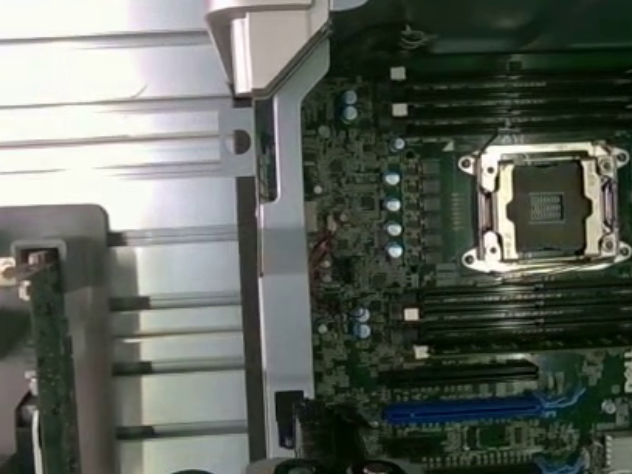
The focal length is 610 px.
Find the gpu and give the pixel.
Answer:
(54,386)

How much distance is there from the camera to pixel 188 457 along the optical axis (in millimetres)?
372

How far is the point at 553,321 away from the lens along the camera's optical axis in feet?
1.19

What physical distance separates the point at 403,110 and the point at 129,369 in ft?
0.73

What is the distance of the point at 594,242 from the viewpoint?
0.36 meters

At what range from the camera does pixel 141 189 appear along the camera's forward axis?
1.190 ft

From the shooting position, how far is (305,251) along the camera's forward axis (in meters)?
0.21

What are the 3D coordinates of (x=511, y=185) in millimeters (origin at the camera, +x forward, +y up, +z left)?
(355, 30, -113)

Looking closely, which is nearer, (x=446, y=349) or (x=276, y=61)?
(x=276, y=61)

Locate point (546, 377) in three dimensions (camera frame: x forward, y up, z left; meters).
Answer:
(0.364, -0.083, -0.136)

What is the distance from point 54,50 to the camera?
0.36m

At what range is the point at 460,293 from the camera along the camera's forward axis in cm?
35.8

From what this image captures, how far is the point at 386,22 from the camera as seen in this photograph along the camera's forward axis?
275mm

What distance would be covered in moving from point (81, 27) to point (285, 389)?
0.869ft

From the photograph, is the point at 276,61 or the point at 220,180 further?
the point at 220,180

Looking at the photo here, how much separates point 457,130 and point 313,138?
0.08 metres

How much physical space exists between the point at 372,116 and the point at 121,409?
0.23 metres
